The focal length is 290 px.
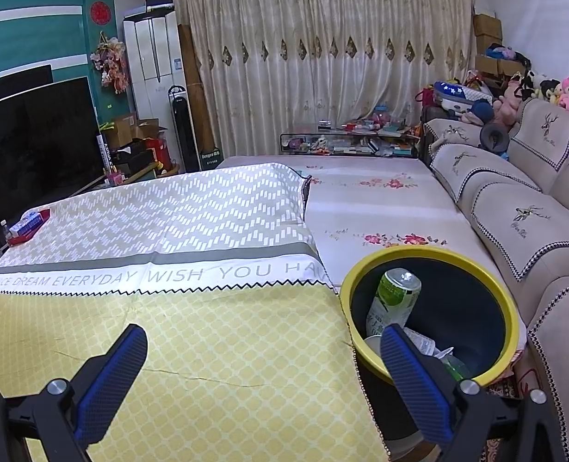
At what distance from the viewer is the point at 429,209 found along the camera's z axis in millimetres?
1497

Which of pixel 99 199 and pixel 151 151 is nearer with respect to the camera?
pixel 99 199

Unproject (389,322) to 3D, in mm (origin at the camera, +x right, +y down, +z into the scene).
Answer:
(147, 124, 360)

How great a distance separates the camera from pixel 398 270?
1.198ft

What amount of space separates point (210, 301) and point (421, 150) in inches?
99.04

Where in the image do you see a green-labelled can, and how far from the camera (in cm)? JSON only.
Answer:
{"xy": [396, 301], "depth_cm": 34.1}

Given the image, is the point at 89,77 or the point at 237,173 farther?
the point at 89,77

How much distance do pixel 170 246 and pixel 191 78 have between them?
2.732 m

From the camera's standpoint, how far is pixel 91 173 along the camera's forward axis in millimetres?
1725

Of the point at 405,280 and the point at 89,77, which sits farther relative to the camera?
the point at 89,77

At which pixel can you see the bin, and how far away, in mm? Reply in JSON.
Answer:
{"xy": [433, 311], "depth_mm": 390}

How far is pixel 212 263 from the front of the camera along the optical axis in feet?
1.026

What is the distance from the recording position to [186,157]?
2449 mm

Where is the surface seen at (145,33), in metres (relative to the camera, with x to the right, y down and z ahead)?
(-1.213, -1.857, 1.912)

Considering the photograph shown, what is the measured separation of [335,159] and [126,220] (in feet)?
6.985

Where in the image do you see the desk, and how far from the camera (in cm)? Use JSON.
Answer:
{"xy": [192, 361], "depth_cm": 20.0}

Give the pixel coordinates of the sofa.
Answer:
[544, 241]

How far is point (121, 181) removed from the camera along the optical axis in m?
1.798

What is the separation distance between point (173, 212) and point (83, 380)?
0.398m

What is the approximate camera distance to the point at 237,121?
2812 millimetres

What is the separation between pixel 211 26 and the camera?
228.8 cm
